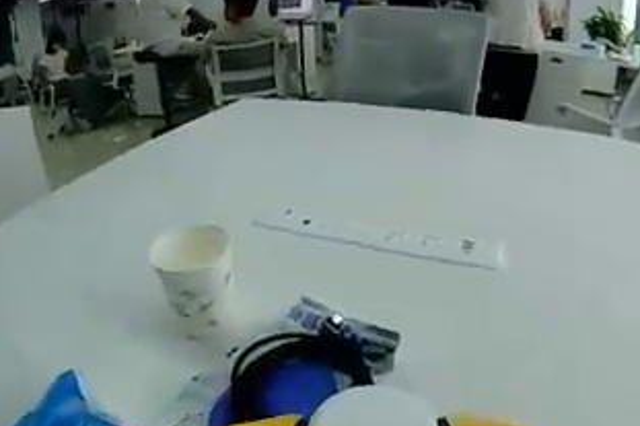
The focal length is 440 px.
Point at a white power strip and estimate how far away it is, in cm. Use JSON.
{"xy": [457, 250], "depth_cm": 49.1}
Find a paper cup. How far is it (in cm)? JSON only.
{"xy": [196, 278], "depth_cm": 32.4}
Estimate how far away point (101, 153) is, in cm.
314.7
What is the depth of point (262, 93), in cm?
289.8
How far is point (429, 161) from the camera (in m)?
0.724
